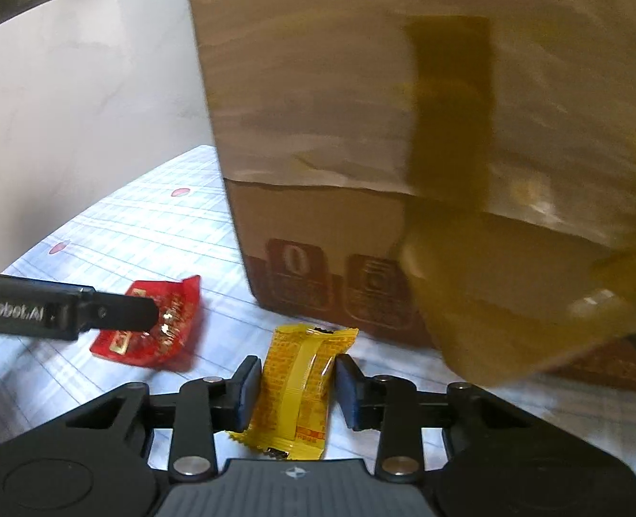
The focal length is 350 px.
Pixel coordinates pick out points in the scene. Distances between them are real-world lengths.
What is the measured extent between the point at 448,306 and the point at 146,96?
3.571 ft

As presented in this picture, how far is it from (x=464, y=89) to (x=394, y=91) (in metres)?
0.022

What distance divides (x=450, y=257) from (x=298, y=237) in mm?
64

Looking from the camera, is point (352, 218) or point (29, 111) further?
point (29, 111)

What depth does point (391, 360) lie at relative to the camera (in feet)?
0.575

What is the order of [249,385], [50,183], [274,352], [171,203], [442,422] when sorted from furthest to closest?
[50,183], [171,203], [274,352], [249,385], [442,422]

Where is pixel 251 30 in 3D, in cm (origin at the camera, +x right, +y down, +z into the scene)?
(-2.2, -8.2, 10.7)

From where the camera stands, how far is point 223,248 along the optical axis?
11.67 inches

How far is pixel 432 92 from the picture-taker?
97 mm

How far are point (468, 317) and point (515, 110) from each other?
3.27 inches

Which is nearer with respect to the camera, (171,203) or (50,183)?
(171,203)

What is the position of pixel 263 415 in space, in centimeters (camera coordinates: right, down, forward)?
(-1.9, 5.7, 11.9)

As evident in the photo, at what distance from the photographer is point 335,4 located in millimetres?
91

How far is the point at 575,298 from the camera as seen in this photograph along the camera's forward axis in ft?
0.350

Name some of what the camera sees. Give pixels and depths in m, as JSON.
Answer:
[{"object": "yellow snack packet", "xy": [301, 384], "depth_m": 0.121}]

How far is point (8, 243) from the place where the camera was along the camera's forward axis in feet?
2.717

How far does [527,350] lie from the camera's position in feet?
0.414

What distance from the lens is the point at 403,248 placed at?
0.439 feet
